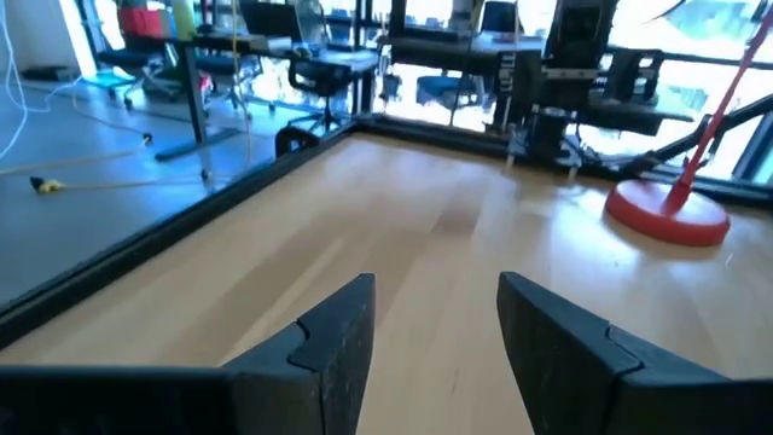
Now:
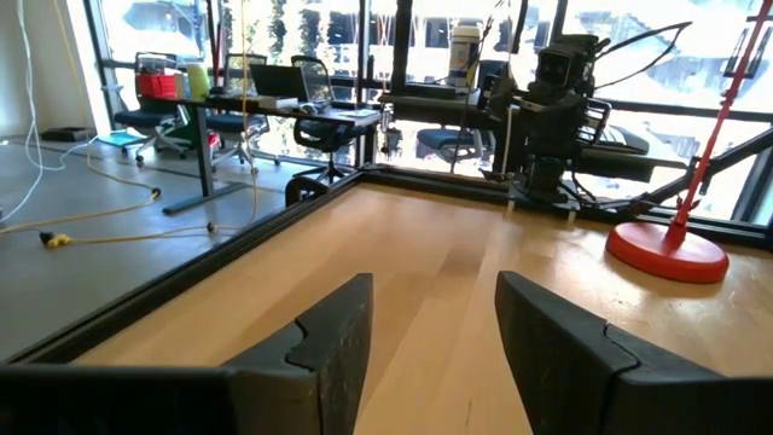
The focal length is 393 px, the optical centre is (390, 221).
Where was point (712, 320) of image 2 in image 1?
[707, 284]
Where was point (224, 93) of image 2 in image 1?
[212, 32]
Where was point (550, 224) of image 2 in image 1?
[549, 180]
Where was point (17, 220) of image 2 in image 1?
[7, 164]
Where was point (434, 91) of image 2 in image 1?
[435, 34]
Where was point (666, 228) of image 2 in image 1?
[668, 188]
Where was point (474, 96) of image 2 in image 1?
[477, 40]
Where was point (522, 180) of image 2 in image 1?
[523, 133]
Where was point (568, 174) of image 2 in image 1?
[572, 128]
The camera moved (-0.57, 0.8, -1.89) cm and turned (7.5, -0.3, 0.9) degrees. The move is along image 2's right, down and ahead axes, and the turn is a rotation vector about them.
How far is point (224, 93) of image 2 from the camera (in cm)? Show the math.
Same point in image 1: (212, 32)
Lens distortion: small
Without the rotation = (212, 32) rotated by (-7.5, 0.3, -0.9) degrees = (221, 95)
Shift in x = 221 - 224 = -3 px, too small to triangulate
Depth ≈ 235.6 cm
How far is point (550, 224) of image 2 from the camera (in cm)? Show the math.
Same point in image 1: (549, 180)
Lens distortion: small
Without the rotation = (549, 180) rotated by (-7.5, 0.3, -0.9) degrees = (550, 229)
Shift in y = 229 - 224 = 5 px, too small to triangulate
Depth ≈ 68.0 cm
